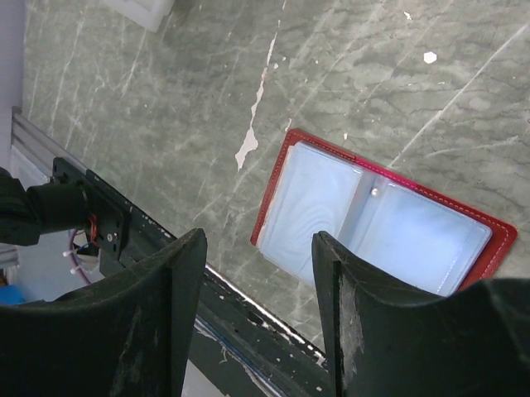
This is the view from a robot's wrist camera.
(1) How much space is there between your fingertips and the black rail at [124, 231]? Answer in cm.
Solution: 30.6
